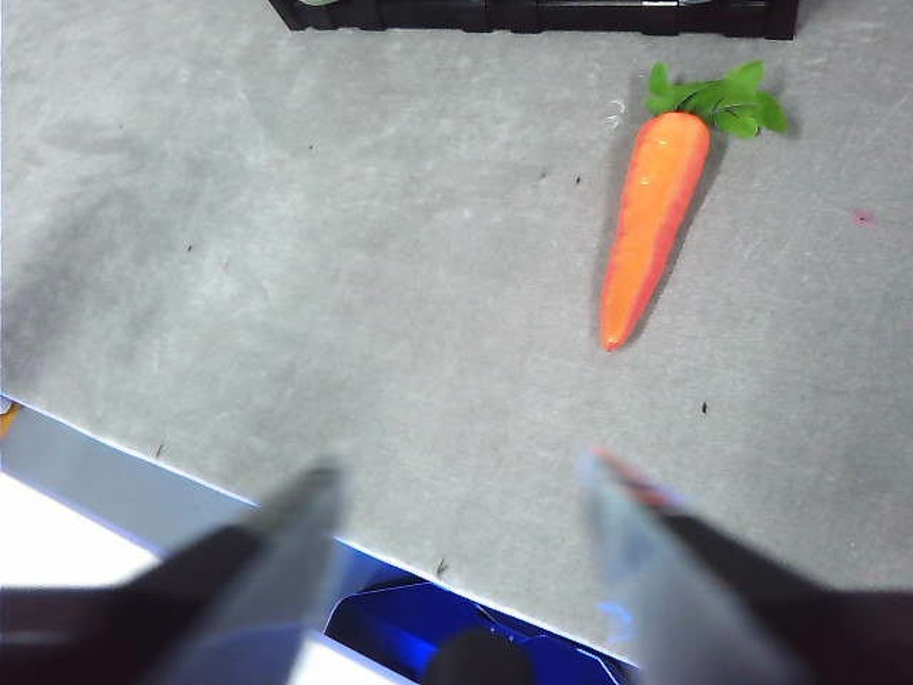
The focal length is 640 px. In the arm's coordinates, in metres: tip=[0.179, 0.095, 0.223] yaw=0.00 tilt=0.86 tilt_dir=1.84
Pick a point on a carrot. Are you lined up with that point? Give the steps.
Carrot: pixel (674, 141)
Where the gripper would land if lowered straight down: (590, 576)
Gap right in the picture ≈ 0.068 m
Gap up in the picture ≈ 0.219 m
Picture right, in the arm's axes = (cos(yaw), sin(yaw)) = (cos(0.00), sin(0.00)) = (1.000, 0.000)
Picture up, in the arm's axes = (-sin(yaw), cos(yaw)) = (0.000, 1.000)
Move = gap right × picture right + gap up × picture up = 0.068 × (1.000, 0.000) + 0.219 × (0.000, 1.000) = (0.068, 0.219) m
Goal = tip + move = (0.179, 0.095) + (0.068, 0.219) = (0.247, 0.314) m
Distance to move = √(0.068² + 0.219²) = 0.229 m
Lined up (within 0.02 m)? 0.229 ≥ 0.02, so no
